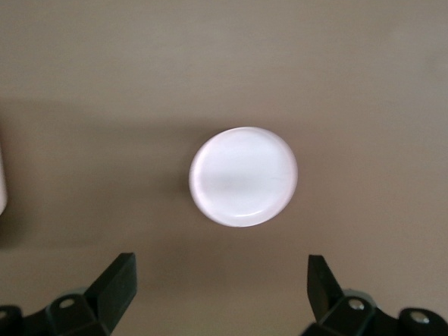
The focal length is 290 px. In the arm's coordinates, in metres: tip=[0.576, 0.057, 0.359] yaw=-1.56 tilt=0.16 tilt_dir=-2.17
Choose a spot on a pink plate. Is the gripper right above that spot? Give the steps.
Pink plate: pixel (242, 177)
Going straight down, the gripper lands at: (209, 148)
Error right in the picture ≈ 0.059 m
Error up in the picture ≈ -0.057 m
Picture right, in the arm's axes = (cos(yaw), sin(yaw)) = (cos(-1.56), sin(-1.56)) = (0.011, -1.000)
Picture up, in the arm's axes = (-sin(yaw), cos(yaw)) = (1.000, 0.011)
Move = error right * picture right + error up * picture up = 0.059 * (0.011, -1.000) + (-0.057) * (1.000, 0.011) = (-0.056, -0.060) m
Target = tip + move = (0.576, 0.057) + (-0.056, -0.060) = (0.520, -0.003) m
Length of the move = sqrt((-0.056)^2 + (-0.060)^2) = 0.082 m
Lined up (within 0.02 m)? 0.082 >= 0.02, so no
